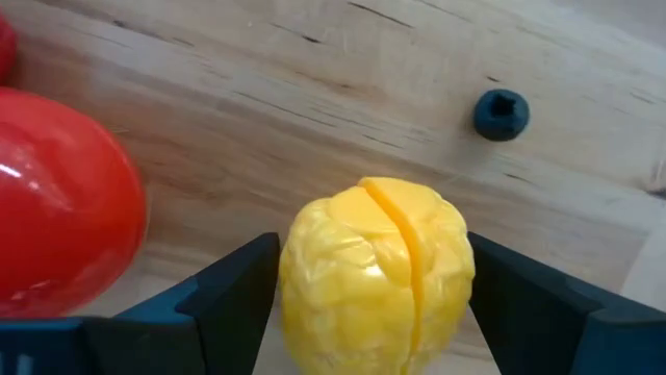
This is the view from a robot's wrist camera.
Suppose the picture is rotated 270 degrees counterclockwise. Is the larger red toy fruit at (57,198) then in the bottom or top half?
top
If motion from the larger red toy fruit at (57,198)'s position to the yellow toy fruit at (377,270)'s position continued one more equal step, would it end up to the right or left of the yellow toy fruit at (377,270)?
right
